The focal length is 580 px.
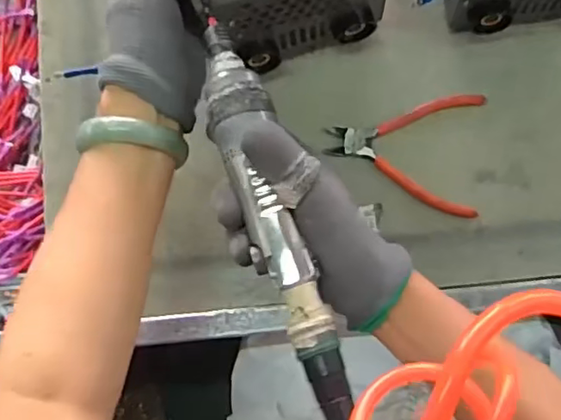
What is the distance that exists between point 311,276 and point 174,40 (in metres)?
0.187

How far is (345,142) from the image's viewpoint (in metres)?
0.521

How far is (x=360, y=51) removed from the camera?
21.60 inches

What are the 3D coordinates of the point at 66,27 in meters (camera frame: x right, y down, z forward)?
(-0.185, -0.163, 0.571)

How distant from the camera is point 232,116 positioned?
36.8 centimetres

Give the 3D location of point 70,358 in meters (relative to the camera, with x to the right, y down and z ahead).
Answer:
(-0.115, 0.086, 0.353)

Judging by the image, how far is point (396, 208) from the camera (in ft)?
1.686

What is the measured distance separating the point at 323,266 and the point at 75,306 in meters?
0.145

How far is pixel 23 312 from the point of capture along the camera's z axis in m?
0.360

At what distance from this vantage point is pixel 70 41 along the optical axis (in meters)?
0.569

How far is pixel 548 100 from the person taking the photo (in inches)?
19.83

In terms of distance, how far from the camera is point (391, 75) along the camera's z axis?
541 mm

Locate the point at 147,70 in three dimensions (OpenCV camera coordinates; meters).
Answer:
(-0.080, -0.088, 0.392)

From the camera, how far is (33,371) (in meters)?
0.347

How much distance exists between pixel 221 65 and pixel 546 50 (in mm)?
318

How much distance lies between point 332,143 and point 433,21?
157 millimetres
